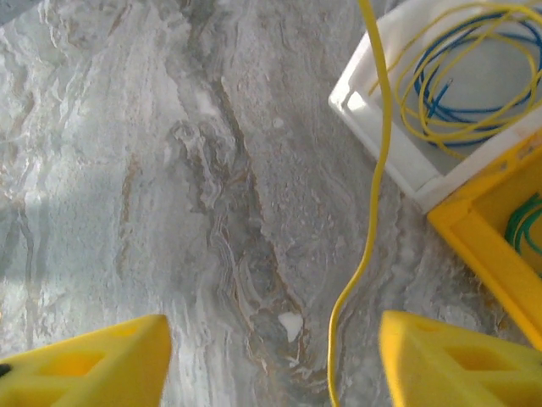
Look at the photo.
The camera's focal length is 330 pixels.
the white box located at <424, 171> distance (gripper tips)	18 centimetres.
